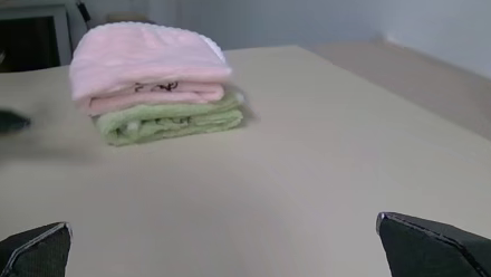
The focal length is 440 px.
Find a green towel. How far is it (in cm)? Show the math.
Location: (138, 124)
Opposite edges: (100, 130), (239, 109)
Apparent size = √((239 − 100)² + (130 − 109)²) = 141 px
Actual size ≈ 16.0 cm
Distance from the camera = focal length × actual size / apparent size = 440 × 16.0 / 141 = 49.9 cm
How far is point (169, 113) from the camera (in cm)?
47.7
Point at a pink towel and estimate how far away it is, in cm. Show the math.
Location: (128, 65)
Opposite edges: (70, 72), (224, 56)
Apparent size = √((224 − 70)² + (72 − 56)²) = 155 px
Actual size ≈ 17.3 cm
Distance from the camera = focal length × actual size / apparent size = 440 × 17.3 / 155 = 49.1 cm
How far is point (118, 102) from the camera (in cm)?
47.0
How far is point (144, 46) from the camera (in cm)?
50.6
